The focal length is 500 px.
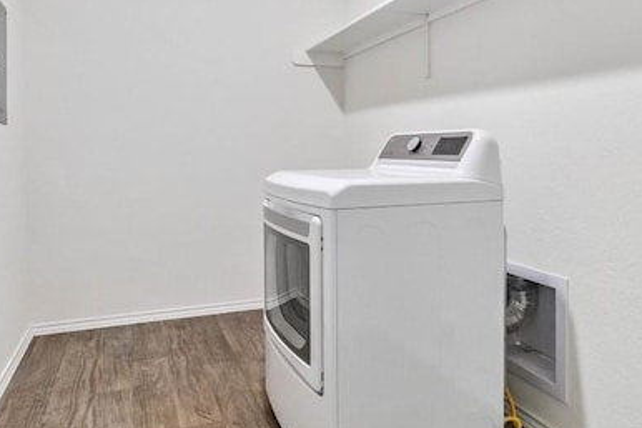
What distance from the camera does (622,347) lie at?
151cm

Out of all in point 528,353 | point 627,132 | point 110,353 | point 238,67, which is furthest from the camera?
point 238,67

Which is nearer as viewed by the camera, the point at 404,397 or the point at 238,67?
the point at 404,397

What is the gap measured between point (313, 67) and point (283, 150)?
0.57 metres

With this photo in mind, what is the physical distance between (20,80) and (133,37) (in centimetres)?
63

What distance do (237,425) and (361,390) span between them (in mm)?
625

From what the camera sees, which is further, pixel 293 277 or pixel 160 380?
pixel 160 380

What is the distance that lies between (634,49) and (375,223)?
866 millimetres

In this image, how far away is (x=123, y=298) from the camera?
112 inches

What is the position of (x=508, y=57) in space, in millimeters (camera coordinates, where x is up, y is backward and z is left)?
(584, -1842, -691)

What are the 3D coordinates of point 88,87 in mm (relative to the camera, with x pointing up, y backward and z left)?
(695, -2632, 1277)

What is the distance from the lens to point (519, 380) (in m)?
1.90

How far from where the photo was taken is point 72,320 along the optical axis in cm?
274

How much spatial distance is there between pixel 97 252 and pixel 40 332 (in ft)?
1.61

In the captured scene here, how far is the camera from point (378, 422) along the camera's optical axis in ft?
4.88

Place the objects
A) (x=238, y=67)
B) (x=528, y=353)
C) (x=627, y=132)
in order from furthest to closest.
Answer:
(x=238, y=67) > (x=528, y=353) > (x=627, y=132)

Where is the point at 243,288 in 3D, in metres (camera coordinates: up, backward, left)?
(-0.45, -3.09, 0.48)

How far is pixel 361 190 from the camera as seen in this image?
1.38m

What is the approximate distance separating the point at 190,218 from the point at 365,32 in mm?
1449

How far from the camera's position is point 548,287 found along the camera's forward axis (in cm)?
176

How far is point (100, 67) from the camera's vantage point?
104 inches

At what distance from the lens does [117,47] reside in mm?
2662

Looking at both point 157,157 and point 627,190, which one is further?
point 157,157
